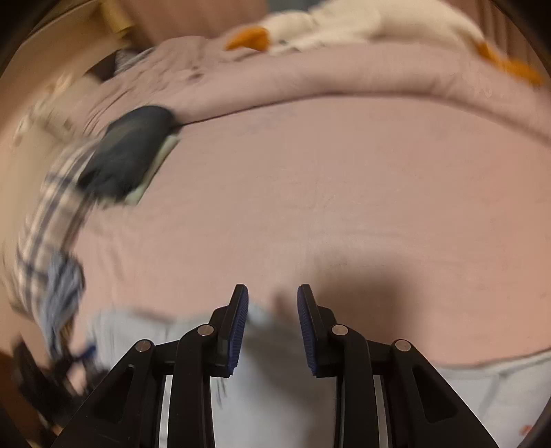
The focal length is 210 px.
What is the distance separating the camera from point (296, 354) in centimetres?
12.1

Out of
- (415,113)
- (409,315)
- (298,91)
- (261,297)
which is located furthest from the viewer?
(298,91)

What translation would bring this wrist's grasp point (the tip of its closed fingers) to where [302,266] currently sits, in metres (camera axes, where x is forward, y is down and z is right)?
(0.020, -0.014, 0.019)

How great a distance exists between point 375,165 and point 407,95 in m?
0.197

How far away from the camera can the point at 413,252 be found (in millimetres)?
124

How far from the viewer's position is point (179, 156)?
31.6 cm

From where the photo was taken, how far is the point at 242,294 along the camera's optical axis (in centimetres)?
10.7

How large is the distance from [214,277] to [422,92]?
1.320ft

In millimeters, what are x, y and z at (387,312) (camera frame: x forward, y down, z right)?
(113, 49, 71)

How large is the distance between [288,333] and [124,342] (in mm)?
168

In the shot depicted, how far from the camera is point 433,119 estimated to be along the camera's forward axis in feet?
0.614

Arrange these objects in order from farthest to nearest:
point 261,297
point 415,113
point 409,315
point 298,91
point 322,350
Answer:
point 298,91
point 415,113
point 261,297
point 409,315
point 322,350

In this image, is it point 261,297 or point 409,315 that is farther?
point 261,297

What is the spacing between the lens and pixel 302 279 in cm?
14.4

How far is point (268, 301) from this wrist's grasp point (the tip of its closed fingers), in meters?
0.018

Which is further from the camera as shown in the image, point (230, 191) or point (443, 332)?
point (230, 191)

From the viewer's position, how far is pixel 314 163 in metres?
0.202

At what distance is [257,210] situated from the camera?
192mm

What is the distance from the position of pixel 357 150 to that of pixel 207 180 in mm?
175

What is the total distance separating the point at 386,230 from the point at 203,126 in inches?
14.61

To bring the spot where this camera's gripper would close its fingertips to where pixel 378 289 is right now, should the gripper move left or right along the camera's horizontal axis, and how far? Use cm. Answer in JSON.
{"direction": "right", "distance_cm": 6.5}

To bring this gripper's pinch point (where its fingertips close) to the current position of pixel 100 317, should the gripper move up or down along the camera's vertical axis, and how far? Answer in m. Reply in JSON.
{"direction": "down", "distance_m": 0.065}

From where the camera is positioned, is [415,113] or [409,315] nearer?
[409,315]

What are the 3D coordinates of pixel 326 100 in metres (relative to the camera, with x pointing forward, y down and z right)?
(0.274, -0.205, 0.080)

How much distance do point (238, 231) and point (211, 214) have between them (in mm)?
43

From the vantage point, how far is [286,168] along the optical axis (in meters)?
0.211

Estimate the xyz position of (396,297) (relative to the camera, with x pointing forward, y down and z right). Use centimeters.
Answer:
(11.5, 4.0, 7.7)
